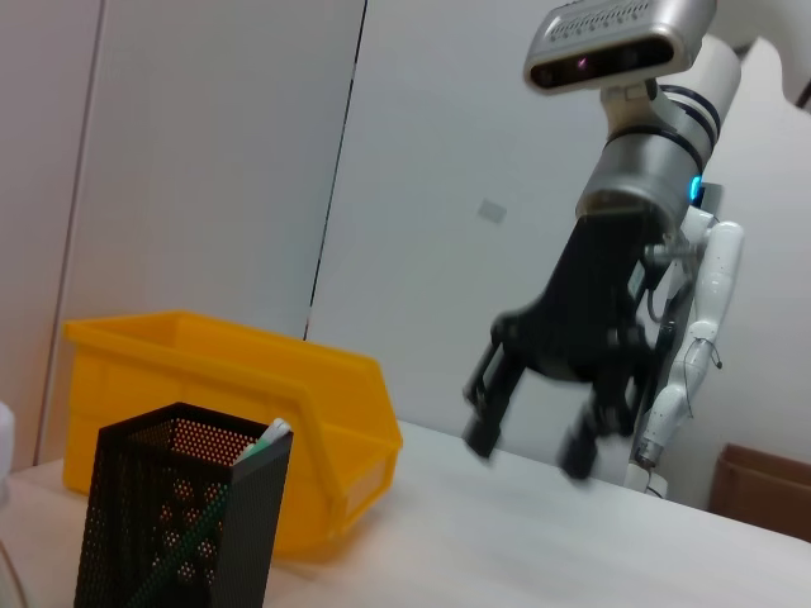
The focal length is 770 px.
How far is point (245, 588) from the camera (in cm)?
38.9
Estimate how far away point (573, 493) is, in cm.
76.0
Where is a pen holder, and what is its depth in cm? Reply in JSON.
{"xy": [178, 521], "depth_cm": 35.4}
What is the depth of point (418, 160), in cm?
88.9
